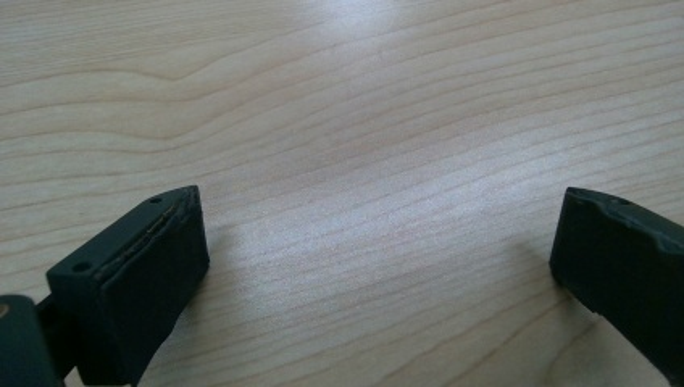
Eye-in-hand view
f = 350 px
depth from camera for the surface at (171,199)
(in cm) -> 7.5
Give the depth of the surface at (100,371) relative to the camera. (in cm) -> 5.8
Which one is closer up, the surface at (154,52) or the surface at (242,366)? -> surface at (242,366)
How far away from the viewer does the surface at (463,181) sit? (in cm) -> 10.6
